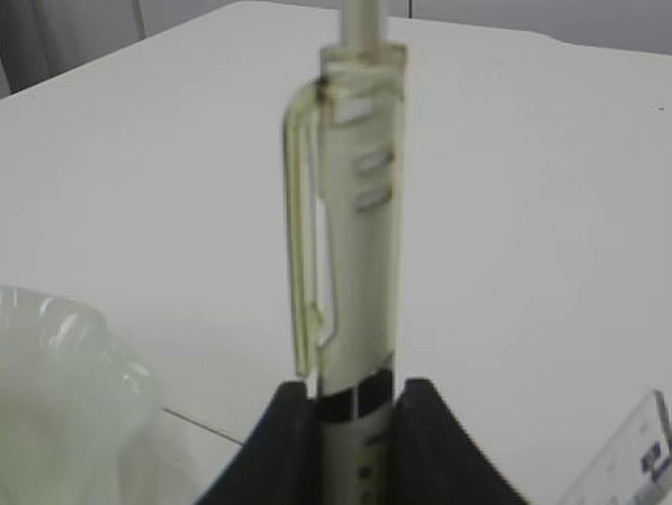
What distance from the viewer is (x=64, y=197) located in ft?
1.824

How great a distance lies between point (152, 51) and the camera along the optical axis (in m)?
0.835

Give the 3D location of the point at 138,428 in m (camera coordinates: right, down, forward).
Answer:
(-0.075, 0.067, 0.295)

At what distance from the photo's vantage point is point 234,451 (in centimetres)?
33.8

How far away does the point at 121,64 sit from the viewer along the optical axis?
2.649 feet

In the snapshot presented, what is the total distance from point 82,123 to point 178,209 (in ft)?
0.666

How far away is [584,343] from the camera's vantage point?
0.378 metres

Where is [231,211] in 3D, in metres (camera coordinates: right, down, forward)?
(-0.071, -0.028, 0.521)

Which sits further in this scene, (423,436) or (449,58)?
(449,58)

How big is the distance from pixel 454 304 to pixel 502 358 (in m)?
0.050

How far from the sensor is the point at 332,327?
108mm

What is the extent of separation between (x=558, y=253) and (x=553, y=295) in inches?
1.69

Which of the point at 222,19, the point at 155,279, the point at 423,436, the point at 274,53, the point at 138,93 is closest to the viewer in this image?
the point at 423,436

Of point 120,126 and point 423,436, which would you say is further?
point 120,126

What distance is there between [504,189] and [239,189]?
0.187 m

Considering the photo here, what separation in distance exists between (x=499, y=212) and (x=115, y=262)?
0.246 m

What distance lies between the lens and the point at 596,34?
0.843 meters

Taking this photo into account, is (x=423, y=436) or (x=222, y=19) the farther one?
(x=222, y=19)

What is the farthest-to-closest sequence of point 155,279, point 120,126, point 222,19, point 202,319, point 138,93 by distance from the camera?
point 222,19
point 138,93
point 120,126
point 155,279
point 202,319

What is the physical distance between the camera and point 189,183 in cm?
56.0

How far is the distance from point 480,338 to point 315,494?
294 mm

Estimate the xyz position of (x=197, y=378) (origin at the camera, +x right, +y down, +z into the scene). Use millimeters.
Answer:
(-69, 63, 381)

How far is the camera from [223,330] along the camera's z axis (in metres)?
0.411
